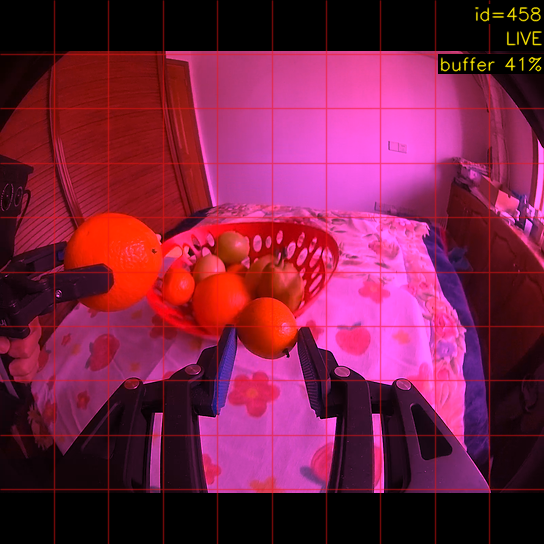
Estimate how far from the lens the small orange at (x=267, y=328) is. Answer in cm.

It's about 11.1 cm away.

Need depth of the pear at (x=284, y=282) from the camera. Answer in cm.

I'd say 22.5 cm.

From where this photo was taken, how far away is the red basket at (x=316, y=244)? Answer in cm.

28.6 cm, roughly.

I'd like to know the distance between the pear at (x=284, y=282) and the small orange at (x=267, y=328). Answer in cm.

About 11.8 cm, straight-line.

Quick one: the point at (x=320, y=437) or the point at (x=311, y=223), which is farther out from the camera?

The point at (x=311, y=223) is the farther one.

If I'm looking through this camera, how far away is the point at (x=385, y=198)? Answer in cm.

About 163.9 cm from the camera.

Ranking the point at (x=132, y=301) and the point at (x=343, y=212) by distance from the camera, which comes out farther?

Farther: the point at (x=343, y=212)

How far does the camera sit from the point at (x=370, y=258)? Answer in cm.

Estimated at 82.5 cm.

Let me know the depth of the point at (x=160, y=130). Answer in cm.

About 87.4 cm from the camera.

